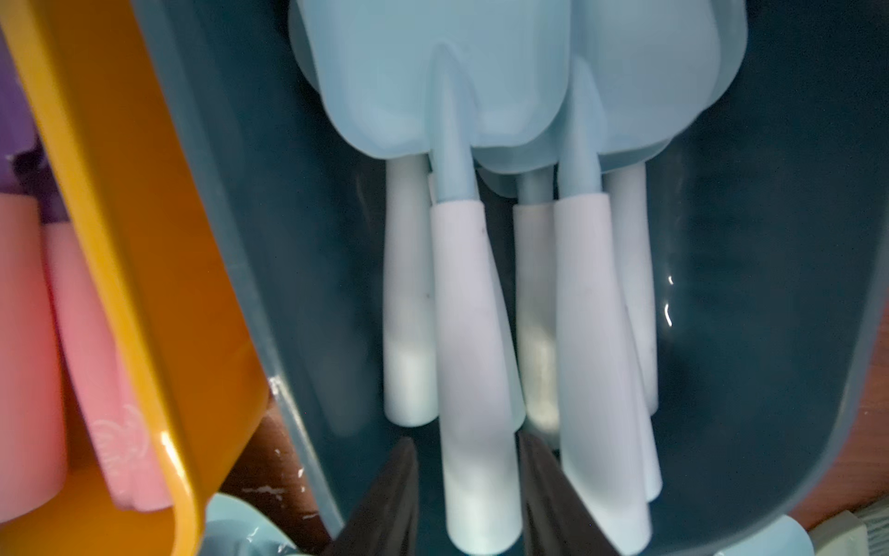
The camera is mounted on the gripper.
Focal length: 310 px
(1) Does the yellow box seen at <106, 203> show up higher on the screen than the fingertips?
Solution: Yes.
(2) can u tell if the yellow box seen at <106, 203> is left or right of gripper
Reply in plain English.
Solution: I'm going with left.
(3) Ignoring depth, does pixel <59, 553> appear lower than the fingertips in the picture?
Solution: Yes.
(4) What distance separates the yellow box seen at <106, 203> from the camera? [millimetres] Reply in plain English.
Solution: Depth: 71 millimeters.
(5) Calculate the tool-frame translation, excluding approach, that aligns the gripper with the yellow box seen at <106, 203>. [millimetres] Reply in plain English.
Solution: Shift 79 millimeters left and 70 millimeters up.
